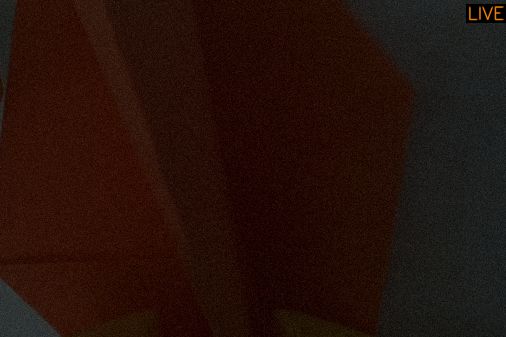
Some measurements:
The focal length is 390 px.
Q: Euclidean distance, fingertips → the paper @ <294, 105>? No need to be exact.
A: 5 centimetres
